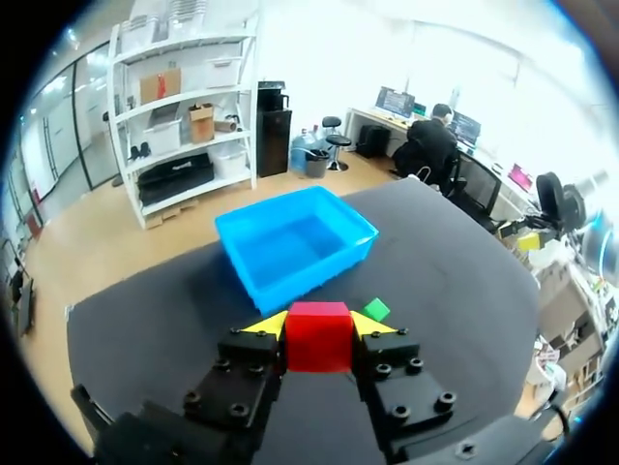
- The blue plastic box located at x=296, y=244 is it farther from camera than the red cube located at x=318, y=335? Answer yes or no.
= Yes
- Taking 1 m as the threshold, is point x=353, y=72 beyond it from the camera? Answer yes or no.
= Yes
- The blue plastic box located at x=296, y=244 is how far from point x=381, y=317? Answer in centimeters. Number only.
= 20.2
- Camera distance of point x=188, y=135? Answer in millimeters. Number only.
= 1193
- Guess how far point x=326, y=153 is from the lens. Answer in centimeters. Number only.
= 203.5
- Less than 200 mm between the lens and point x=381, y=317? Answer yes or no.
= No
